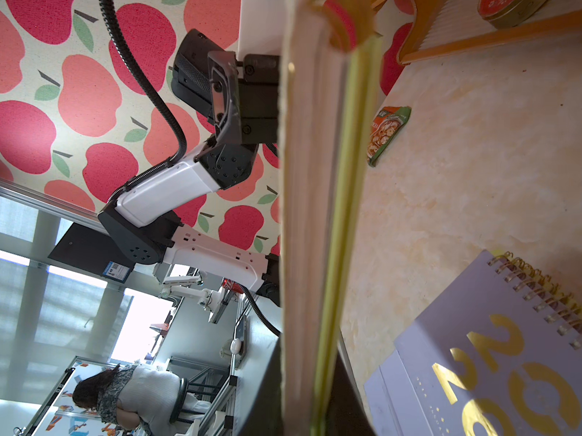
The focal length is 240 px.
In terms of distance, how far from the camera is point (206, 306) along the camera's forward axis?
1.46m

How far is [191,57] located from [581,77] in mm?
432

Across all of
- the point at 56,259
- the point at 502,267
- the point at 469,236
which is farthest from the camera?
the point at 56,259

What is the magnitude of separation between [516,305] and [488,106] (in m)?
0.31

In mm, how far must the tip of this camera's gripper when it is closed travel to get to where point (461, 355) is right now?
189

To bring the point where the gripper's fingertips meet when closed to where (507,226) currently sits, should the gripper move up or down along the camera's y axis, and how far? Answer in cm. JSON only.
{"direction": "up", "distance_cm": 3.9}

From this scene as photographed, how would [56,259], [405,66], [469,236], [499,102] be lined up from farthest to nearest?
[56,259]
[405,66]
[499,102]
[469,236]

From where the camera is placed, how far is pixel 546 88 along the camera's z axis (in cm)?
28.6

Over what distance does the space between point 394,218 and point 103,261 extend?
1.00 metres

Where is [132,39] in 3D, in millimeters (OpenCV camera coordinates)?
(-380, -402, 596)

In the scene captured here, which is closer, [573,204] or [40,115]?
[573,204]

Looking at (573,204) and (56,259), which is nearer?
(573,204)

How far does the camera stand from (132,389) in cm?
231.2

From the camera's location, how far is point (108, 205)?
38.5cm

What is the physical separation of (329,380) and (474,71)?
53.6 cm

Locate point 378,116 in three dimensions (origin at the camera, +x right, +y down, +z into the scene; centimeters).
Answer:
(22.6, -24.2, 60.7)

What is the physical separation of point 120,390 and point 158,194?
273.6cm

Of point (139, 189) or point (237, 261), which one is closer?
point (139, 189)

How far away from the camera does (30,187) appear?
29.46 inches

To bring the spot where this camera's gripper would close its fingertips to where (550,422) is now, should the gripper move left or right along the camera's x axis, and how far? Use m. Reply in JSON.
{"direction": "right", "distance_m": 0.158}

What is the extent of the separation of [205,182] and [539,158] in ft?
1.35

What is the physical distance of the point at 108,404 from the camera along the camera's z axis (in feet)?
7.16

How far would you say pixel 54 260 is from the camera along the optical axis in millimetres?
855

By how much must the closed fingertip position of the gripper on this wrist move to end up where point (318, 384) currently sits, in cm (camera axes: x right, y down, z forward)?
(0.1, -1.2, -3.9)

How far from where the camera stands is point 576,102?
0.25 m

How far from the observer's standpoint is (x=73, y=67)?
2.015ft

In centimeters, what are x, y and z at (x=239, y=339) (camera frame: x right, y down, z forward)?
(-18.6, 41.5, 91.8)
